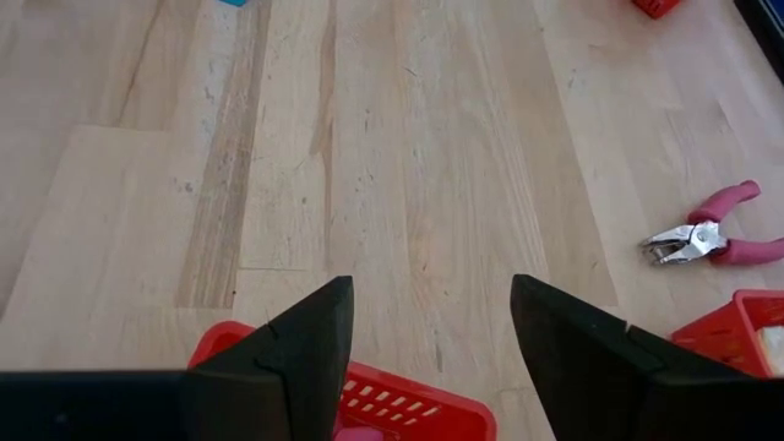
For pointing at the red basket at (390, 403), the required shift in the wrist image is down.
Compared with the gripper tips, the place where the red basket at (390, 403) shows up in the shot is lower.
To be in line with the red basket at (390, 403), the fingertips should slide 12 millimetres to the left.
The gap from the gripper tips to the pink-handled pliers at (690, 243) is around 256 millimetres.
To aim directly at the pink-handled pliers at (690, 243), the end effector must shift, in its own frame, down.
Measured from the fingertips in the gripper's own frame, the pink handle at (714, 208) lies 228 millimetres to the right, 38 millimetres down and 182 millimetres forward.
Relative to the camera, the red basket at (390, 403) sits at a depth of 161 millimetres.
